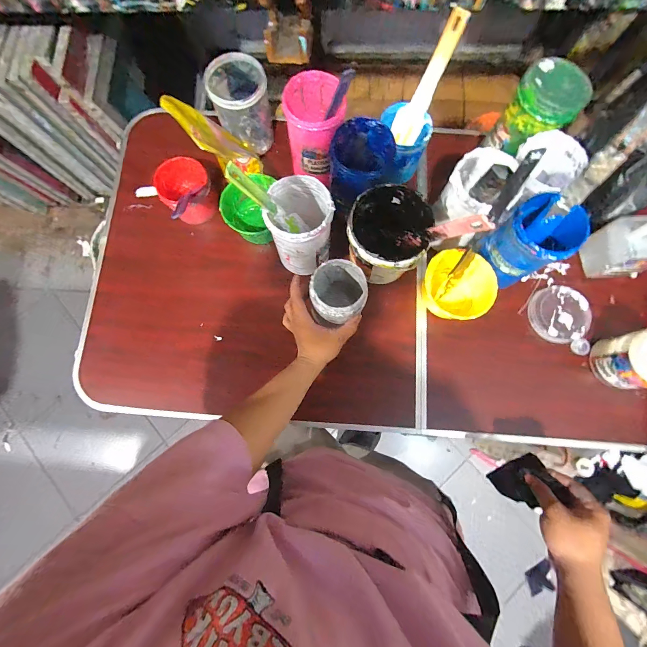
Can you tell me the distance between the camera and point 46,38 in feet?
2.340

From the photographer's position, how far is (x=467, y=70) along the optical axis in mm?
1283

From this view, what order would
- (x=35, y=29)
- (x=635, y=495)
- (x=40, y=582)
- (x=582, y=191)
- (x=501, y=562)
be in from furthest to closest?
1. (x=501, y=562)
2. (x=635, y=495)
3. (x=35, y=29)
4. (x=582, y=191)
5. (x=40, y=582)

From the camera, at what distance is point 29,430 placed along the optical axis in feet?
3.820

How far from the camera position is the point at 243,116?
51.4cm

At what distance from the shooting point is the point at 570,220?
1.401ft

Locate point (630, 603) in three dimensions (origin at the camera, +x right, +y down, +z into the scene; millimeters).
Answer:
(824, 753, 822)

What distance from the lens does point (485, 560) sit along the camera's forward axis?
3.387 ft

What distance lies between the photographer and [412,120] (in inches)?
20.65

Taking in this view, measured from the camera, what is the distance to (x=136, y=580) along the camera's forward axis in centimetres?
17.2

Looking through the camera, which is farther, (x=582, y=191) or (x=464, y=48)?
(x=464, y=48)

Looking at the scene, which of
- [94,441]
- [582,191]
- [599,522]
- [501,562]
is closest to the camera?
[599,522]

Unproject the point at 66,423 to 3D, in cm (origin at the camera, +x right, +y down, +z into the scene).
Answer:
(-99.6, 38.8, 118.9)

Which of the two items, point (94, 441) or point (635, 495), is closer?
point (635, 495)

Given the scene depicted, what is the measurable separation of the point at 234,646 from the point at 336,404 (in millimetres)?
375

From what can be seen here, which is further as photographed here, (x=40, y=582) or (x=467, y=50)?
(x=467, y=50)

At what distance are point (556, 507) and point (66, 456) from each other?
1551 millimetres

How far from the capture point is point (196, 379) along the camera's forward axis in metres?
0.523

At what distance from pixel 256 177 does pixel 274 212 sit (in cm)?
15.0

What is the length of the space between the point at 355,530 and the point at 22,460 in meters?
1.531

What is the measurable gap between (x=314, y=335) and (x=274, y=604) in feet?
0.948

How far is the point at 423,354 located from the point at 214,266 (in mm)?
411

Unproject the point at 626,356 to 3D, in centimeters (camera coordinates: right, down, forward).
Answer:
(45.5, 5.0, 46.0)
